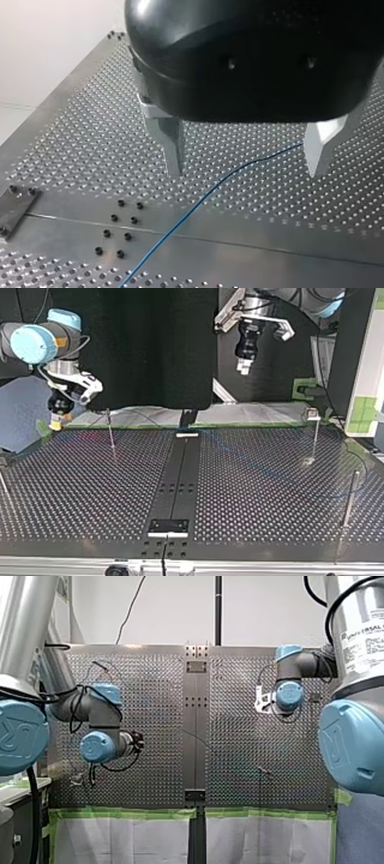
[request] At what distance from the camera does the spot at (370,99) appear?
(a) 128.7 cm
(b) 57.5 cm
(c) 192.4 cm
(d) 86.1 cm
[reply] (d) 86.1 cm
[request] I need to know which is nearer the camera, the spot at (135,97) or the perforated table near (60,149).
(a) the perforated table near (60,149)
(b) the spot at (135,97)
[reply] (a) the perforated table near (60,149)
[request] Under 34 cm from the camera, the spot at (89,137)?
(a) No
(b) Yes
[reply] (a) No
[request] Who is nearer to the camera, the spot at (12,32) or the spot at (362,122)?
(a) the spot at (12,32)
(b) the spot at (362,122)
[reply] (b) the spot at (362,122)
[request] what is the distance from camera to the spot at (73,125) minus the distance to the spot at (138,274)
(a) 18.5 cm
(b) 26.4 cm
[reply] (b) 26.4 cm
